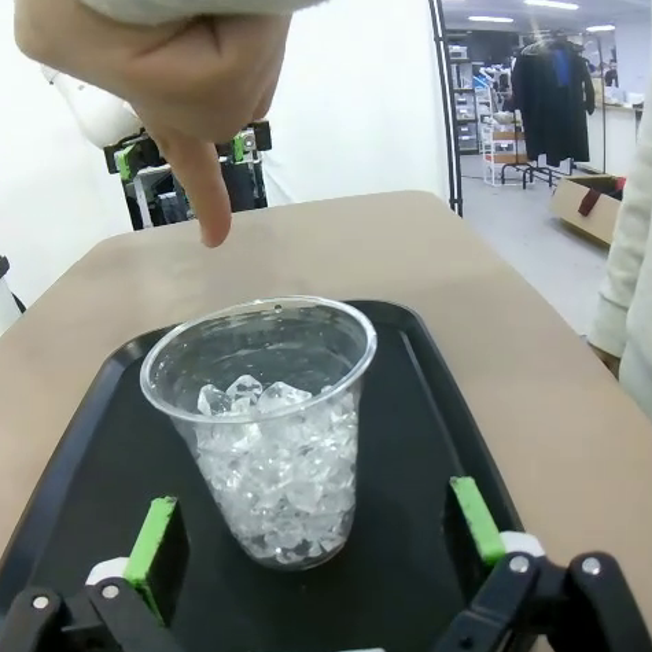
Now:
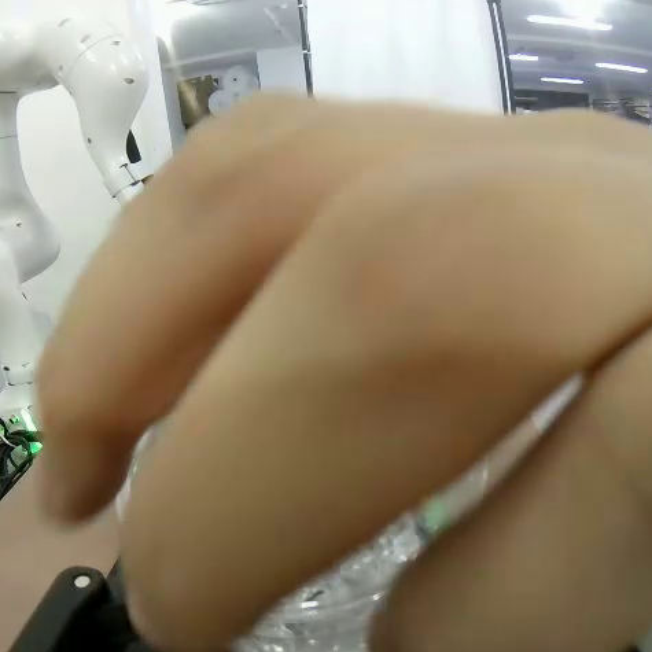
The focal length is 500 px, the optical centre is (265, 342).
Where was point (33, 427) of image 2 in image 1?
out of view
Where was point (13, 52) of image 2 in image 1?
out of view
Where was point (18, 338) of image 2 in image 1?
out of view
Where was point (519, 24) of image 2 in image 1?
out of view
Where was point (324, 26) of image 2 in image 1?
out of view
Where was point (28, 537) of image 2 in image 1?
out of view
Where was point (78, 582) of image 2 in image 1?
on the gripper
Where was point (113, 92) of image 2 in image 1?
out of view
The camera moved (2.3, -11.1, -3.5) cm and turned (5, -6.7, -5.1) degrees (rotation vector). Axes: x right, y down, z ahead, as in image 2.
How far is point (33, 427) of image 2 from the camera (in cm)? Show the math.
Match in image 1: out of view, so can't triangulate
Depth by eye ≈ 76.8 cm
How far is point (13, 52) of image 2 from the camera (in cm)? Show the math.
Match in image 1: out of view, so can't triangulate
Depth by eye ≈ 52.9 cm
